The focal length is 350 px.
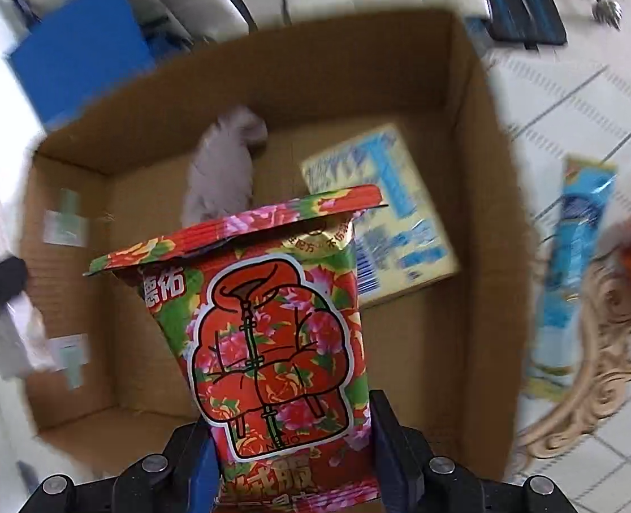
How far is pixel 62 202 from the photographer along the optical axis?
255 millimetres

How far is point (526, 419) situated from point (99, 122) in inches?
15.33

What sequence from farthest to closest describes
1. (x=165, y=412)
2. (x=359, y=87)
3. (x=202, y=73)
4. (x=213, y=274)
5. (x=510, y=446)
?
1. (x=165, y=412)
2. (x=359, y=87)
3. (x=202, y=73)
4. (x=510, y=446)
5. (x=213, y=274)

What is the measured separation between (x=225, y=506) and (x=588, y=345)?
26.6cm

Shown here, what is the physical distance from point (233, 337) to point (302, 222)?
0.116ft

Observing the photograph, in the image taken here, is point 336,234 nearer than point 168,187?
Yes

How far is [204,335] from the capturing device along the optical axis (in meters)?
0.089

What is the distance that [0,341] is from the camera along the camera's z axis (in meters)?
0.116

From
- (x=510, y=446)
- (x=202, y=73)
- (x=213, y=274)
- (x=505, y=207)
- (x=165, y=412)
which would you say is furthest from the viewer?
(x=165, y=412)

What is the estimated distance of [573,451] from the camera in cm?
19.3

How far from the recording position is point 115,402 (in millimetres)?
291

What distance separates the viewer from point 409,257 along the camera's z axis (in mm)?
188

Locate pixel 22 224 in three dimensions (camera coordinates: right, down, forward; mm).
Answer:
(-242, -38, 215)

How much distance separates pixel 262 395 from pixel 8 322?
0.122 m

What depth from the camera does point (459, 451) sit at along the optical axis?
7.84 inches

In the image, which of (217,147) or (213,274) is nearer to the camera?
(213,274)

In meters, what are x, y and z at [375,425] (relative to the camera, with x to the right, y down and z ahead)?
(0.018, 0.048, 0.091)

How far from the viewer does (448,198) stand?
0.227 metres

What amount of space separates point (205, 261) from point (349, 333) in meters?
0.043

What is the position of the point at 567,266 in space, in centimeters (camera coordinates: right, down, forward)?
(17.3, 0.0, 19.4)

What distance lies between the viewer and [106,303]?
302 mm

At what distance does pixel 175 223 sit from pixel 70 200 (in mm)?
110
